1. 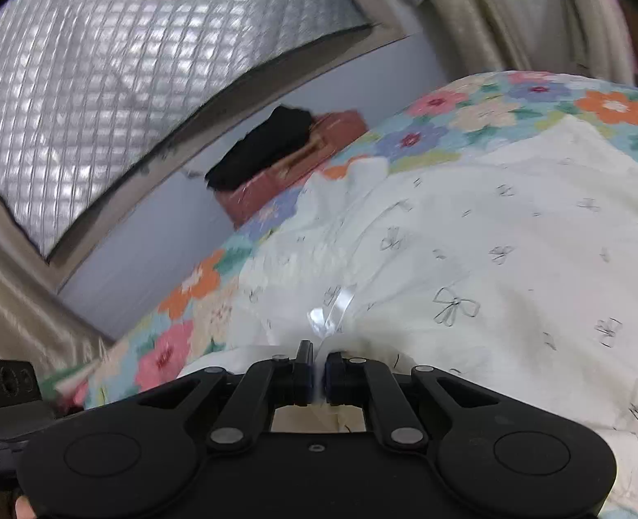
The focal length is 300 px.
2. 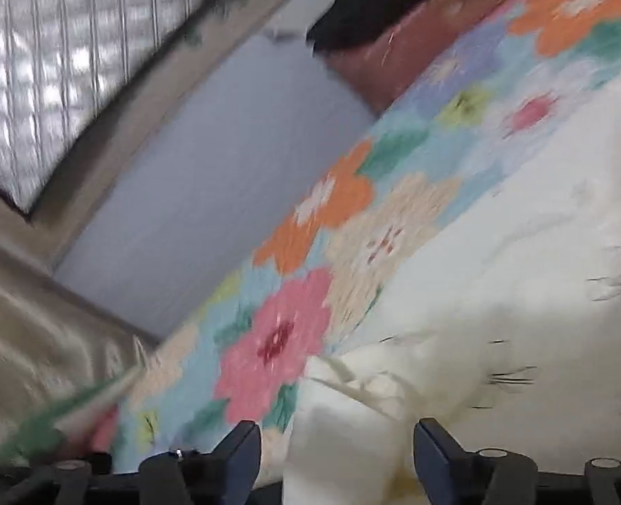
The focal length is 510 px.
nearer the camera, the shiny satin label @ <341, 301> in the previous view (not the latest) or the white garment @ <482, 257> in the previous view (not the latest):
The white garment.
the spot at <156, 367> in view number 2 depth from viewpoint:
63.6 centimetres.
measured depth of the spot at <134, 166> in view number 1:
79.6 centimetres.
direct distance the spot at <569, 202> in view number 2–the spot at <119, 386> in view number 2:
59.5 centimetres.
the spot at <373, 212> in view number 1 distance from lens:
40.1 centimetres.
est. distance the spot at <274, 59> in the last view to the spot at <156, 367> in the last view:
57.9 centimetres.
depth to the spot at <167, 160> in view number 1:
83.9 centimetres.
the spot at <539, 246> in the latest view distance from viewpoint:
25.1 centimetres.
